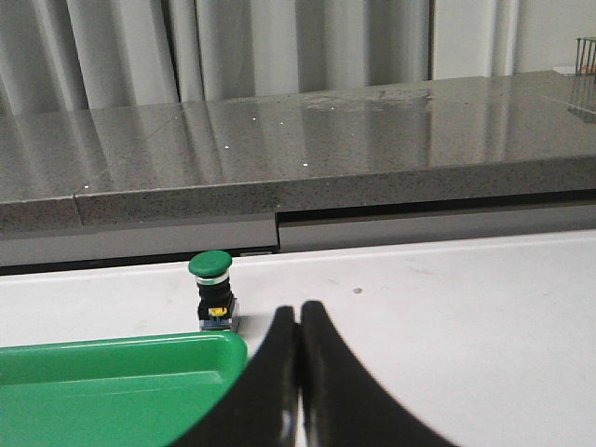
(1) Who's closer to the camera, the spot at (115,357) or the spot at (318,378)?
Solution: spot at (318,378)
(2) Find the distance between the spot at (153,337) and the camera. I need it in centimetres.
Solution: 39.1
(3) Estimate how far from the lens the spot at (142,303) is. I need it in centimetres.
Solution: 49.1
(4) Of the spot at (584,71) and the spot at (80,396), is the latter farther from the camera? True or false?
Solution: false
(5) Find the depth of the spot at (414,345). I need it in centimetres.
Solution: 39.4
